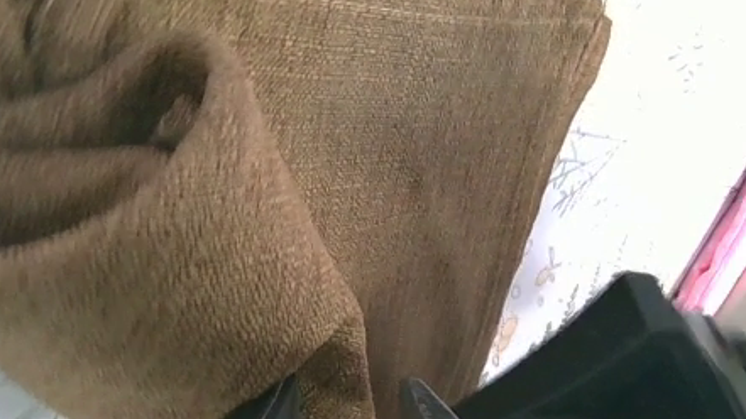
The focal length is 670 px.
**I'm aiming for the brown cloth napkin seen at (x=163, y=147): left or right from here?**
left

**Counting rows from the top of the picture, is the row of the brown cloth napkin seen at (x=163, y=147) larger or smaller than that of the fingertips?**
smaller

